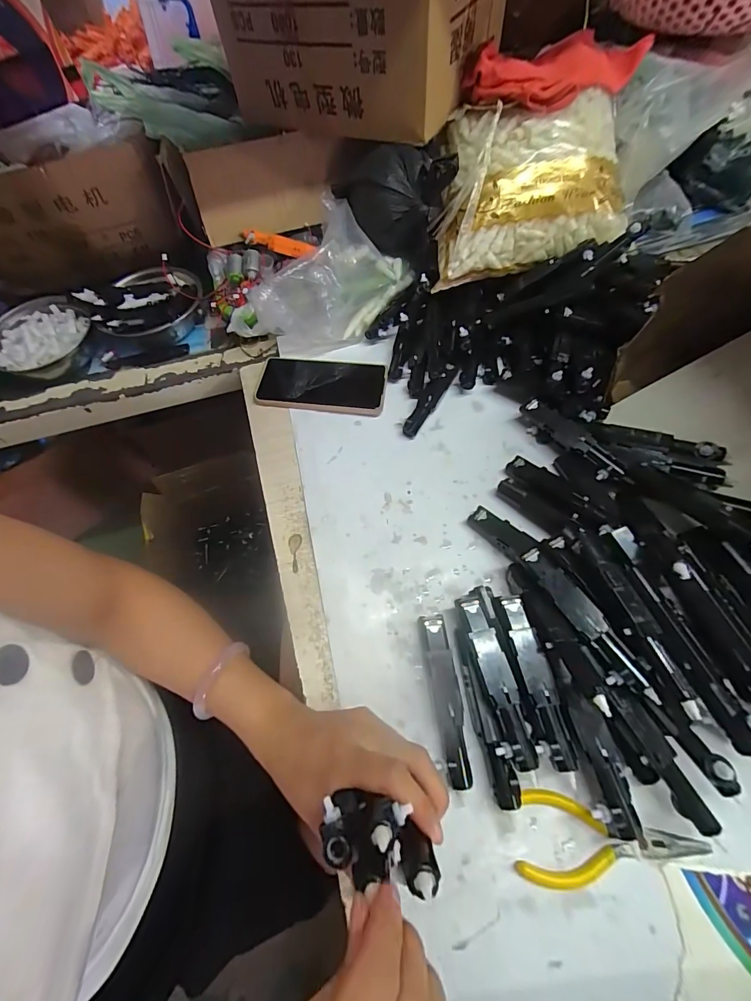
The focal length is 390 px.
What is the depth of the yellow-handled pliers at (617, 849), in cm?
27.2
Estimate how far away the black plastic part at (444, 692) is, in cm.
32.9
